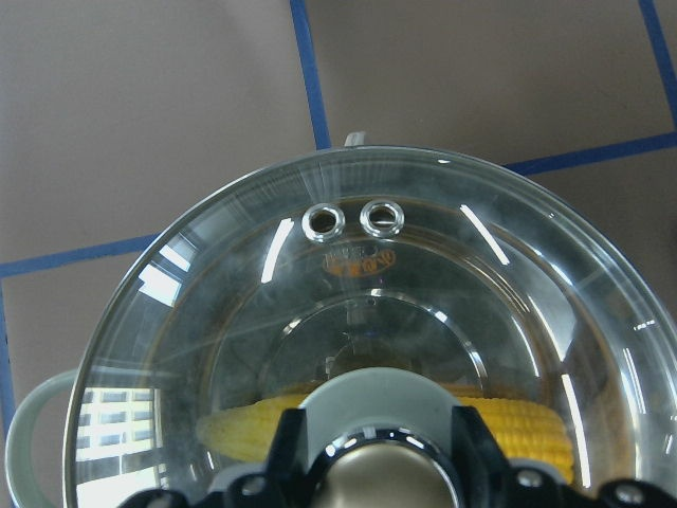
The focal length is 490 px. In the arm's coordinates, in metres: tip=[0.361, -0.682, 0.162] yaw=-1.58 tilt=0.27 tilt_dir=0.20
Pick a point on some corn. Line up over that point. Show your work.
Corn: pixel (527, 429)
Where the gripper would land: (378, 434)
Offset right in the image ≈ 0.068 m
Offset up in the image ≈ -0.011 m
Image right, in the arm's axes = (cos(yaw), sin(yaw)) = (cos(-1.58), sin(-1.58)) = (-0.009, -1.000)
Image up, in the arm's axes = (-sin(yaw), cos(yaw)) = (1.000, -0.009)
Move = offset right * image right + offset up * image up = 0.068 * (-0.009, -1.000) + (-0.011) * (1.000, -0.009) = (-0.012, -0.068) m
Goal = tip + move = (0.361, -0.682) + (-0.012, -0.068) = (0.349, -0.750) m
Length of the move = sqrt((-0.012)^2 + (-0.068)^2) = 0.069 m
Lined up to begin with (within 0.02 m)? 0.069 >= 0.02, so no
